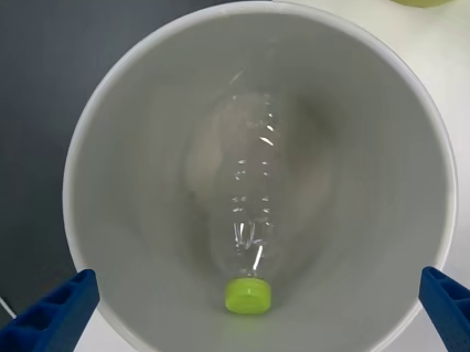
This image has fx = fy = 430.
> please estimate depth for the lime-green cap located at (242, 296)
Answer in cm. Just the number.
28.8
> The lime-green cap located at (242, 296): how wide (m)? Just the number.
0.030
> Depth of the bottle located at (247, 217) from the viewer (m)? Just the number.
0.445
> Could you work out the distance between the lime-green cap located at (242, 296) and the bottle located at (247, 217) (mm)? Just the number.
159
